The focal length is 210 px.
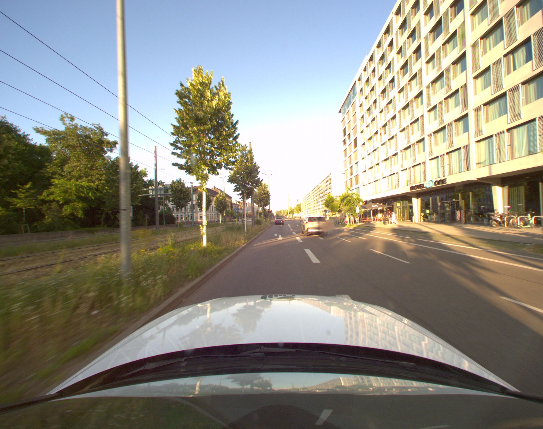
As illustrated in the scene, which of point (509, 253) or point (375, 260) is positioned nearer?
point (375, 260)

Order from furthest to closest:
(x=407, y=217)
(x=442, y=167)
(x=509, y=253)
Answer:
(x=407, y=217), (x=442, y=167), (x=509, y=253)

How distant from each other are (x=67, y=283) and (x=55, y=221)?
1208 inches

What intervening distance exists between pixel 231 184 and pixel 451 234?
56.7 feet

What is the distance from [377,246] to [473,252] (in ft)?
11.9

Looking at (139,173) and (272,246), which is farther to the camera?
(139,173)

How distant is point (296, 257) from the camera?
8.04m

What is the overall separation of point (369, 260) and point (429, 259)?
7.10 ft

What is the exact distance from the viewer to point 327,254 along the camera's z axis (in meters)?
8.57

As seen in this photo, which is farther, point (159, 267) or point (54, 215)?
point (54, 215)

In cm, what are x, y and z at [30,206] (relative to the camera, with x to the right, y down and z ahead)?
(-2608, -85, 2321)

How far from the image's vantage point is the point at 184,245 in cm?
873

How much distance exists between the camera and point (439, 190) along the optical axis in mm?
25632

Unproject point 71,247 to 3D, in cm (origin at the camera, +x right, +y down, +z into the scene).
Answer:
(-1097, 179, 1174)

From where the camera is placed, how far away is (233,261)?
7334 mm

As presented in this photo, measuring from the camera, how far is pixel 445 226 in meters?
20.5

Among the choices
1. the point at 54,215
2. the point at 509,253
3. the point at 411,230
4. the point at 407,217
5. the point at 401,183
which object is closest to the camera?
the point at 509,253

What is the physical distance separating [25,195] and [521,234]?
141 ft

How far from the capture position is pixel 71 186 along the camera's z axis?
2673 cm

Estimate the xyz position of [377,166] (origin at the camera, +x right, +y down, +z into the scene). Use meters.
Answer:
(19.15, -8.50, 37.75)

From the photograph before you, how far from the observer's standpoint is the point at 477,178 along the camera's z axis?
18165 millimetres

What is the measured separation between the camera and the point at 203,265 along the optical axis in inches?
223

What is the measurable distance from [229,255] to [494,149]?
877 inches
